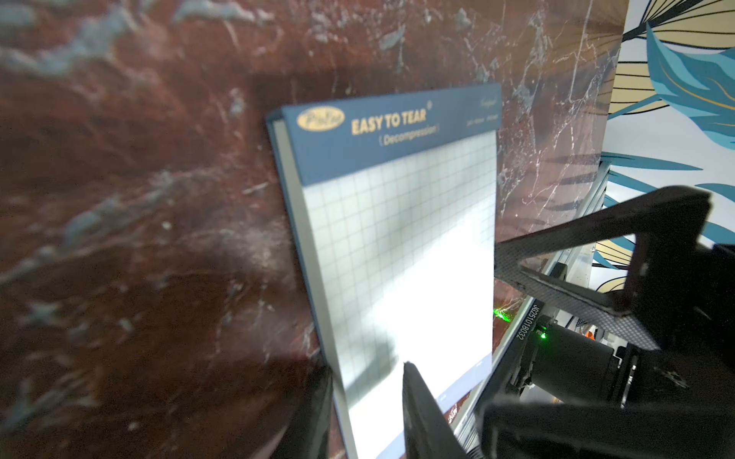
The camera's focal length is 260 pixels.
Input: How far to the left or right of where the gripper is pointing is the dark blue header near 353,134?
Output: left by 0.3 cm
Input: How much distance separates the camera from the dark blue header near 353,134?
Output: 6.4 cm
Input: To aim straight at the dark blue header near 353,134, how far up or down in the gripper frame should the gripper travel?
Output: up by 7.9 cm
